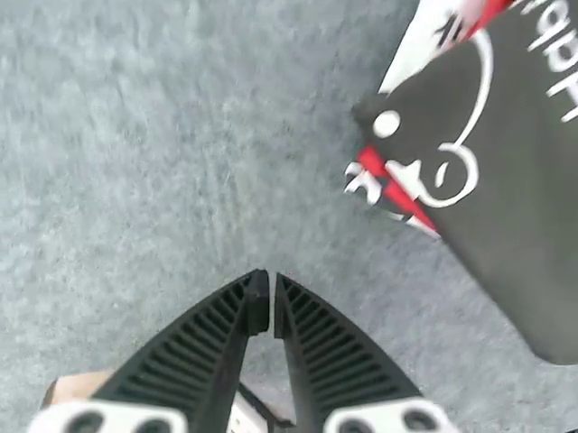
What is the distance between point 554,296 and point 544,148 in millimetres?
70

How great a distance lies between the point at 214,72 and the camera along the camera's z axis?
0.229 m

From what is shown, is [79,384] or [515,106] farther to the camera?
[79,384]

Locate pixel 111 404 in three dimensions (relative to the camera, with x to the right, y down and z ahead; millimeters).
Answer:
(-31, 34, 73)

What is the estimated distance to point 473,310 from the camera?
0.884 ft

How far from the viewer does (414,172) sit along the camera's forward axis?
0.185 meters

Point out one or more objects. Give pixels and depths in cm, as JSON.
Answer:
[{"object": "black shirt", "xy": [489, 161], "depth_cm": 18.2}]

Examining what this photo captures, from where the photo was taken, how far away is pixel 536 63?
0.174 meters

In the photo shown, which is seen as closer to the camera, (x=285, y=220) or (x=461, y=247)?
(x=461, y=247)

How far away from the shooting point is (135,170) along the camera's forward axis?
0.238m

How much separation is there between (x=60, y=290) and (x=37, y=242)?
0.033 m

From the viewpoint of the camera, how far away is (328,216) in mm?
250

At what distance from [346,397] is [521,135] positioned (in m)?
0.151

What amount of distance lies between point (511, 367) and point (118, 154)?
28.8 centimetres

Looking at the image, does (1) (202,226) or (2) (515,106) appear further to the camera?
(1) (202,226)

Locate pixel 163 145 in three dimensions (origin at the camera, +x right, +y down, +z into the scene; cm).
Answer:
(-7.0, -3.9, 23.6)

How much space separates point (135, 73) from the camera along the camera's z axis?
0.743 ft

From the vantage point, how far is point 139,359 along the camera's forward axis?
3.54 inches
